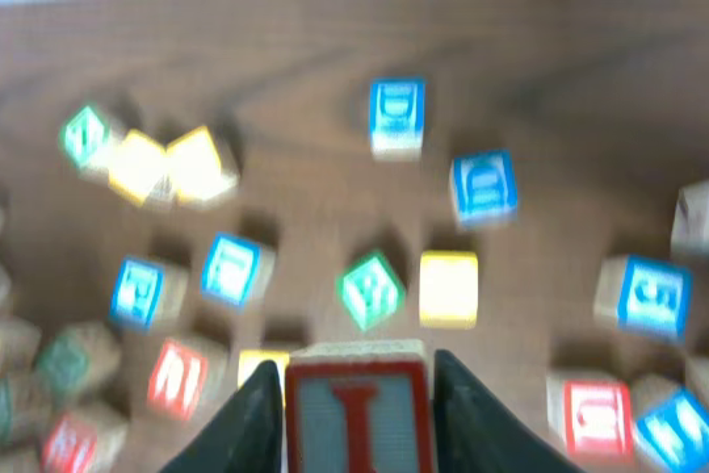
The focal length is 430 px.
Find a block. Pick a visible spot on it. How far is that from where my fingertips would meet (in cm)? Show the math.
Where the fingertips would meet: pixel (344, 391), depth ≈ 9.5 cm
Block: pixel (642, 297), depth ≈ 20.9 cm
Ahead = object depth − fingertip depth = 20.9 − 9.5 = 11.4 cm
Right of the fingertips ≈ 14.7 cm
Down from the fingertips ≈ -0.4 cm
Distance = √(ahead² + right² + down²) = √(11.4² + 14.7² + (-0.4)²) = 18.6 cm
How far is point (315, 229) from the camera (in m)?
0.273
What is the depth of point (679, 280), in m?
0.207
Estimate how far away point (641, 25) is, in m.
0.250
